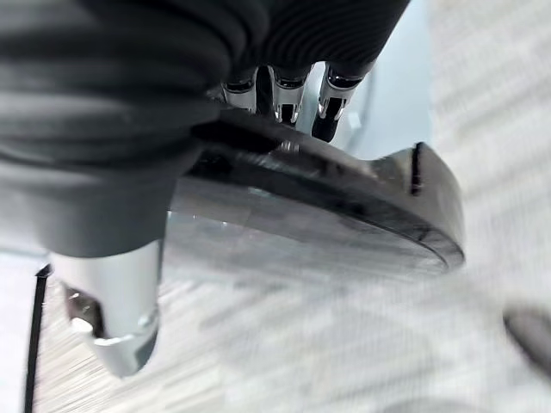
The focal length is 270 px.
please estimate depth for the spot at pixel <444, 60>
(Unit: millimetres)
Answer: 605 millimetres
What distance separates the spot at pixel <372, 14> from the spot at pixel <444, 60>, in millimetres?
Answer: 722 millimetres
Find which of the spot at pixel <326, 206> and the spot at pixel <313, 362> lies farther from the camera.
Answer: the spot at pixel <313, 362>
Report the depth value at the spot at pixel <107, 331>. (Unit: millimetres)
Answer: 78 millimetres
Could you check if the spot at pixel <372, 14> is closer to the camera than 170 millimetres?
Answer: yes
Relative to the camera, is the spot at pixel <204, 209> nearer than the spot at pixel <269, 238>?
Answer: yes
Can you estimate how far the spot at pixel <204, 209> is from the spot at pixel <326, 206>, in millimetres?
Answer: 43 millimetres
